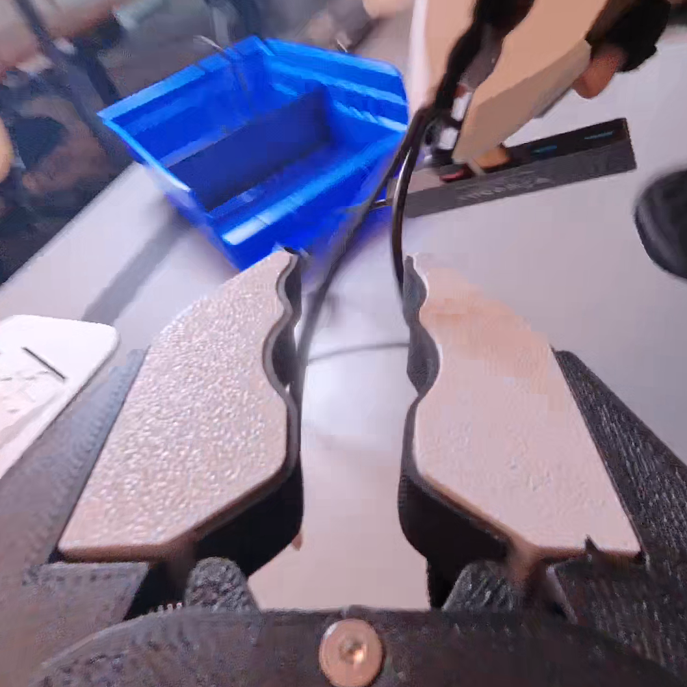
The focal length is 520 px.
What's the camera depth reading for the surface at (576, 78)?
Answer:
176mm
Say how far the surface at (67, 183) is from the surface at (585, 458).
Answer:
3054mm
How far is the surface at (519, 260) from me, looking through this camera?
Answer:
386mm
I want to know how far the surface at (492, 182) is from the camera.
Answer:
465mm
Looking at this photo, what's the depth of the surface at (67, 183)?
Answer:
2630mm
